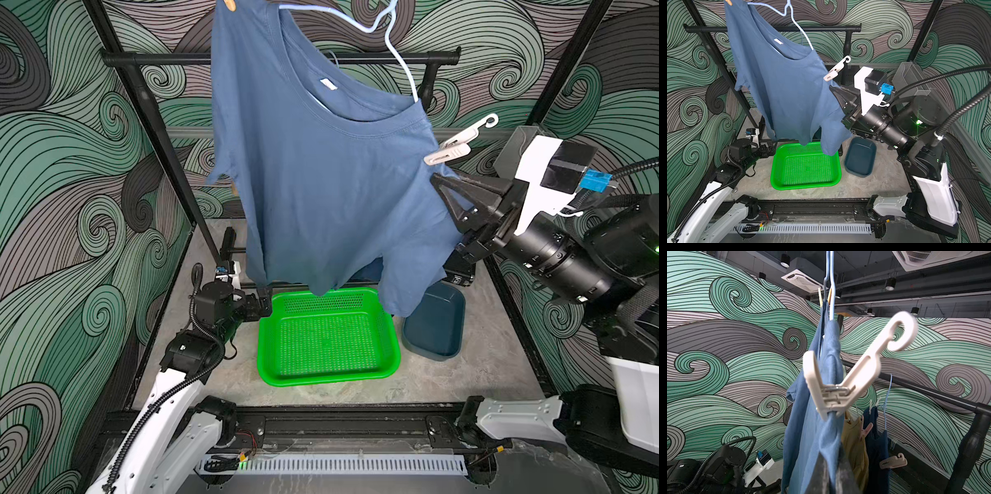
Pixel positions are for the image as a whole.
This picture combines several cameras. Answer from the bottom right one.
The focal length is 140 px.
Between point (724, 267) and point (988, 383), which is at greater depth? point (724, 267)
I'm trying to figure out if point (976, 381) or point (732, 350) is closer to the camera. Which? point (976, 381)
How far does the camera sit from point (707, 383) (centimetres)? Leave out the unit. 56.8
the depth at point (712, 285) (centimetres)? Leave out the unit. 51.8
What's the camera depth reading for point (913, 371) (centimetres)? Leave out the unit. 61.0
